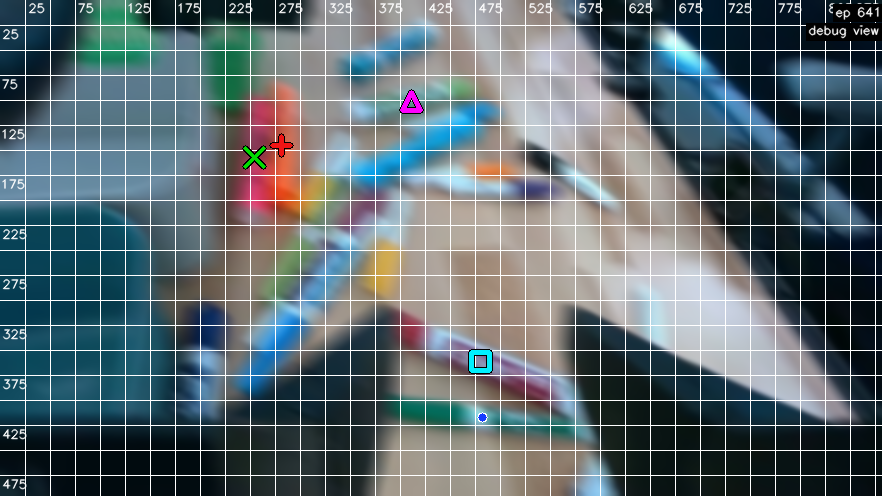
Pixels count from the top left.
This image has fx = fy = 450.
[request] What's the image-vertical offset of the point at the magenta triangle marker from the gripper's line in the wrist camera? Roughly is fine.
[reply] Up by 5 centimetres.
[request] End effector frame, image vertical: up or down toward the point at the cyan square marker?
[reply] Down.
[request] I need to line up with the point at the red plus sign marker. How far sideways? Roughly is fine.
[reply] Left by 13 centimetres.
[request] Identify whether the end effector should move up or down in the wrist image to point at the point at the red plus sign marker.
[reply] Up.
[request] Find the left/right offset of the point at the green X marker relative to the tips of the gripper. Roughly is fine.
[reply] Left by 14 centimetres.
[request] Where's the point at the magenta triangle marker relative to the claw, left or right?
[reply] Left.
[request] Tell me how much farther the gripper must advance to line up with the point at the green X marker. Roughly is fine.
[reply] 21 centimetres.
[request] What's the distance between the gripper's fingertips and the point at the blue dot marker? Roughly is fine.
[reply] 14 centimetres.
